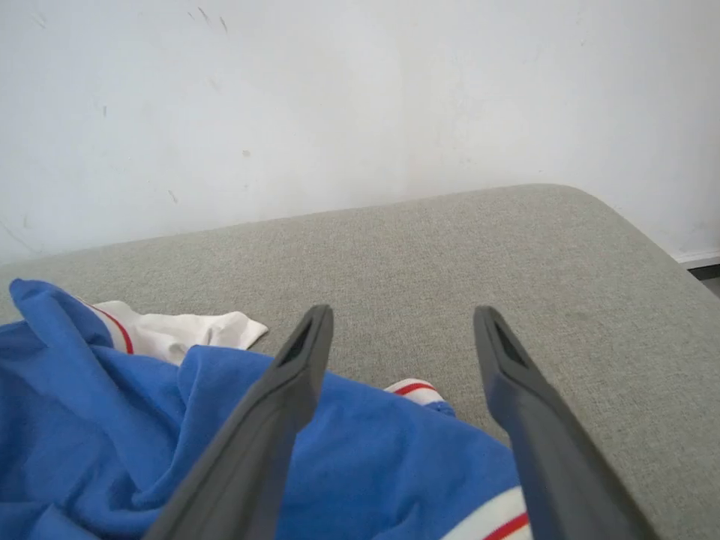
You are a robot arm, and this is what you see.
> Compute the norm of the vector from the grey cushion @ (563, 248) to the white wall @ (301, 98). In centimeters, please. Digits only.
36.4
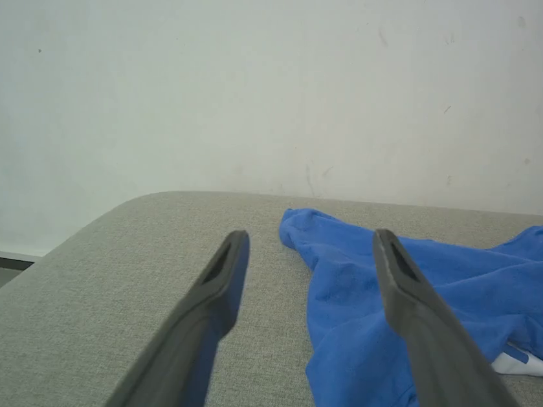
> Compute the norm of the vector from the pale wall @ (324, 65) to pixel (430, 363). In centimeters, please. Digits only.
53.1
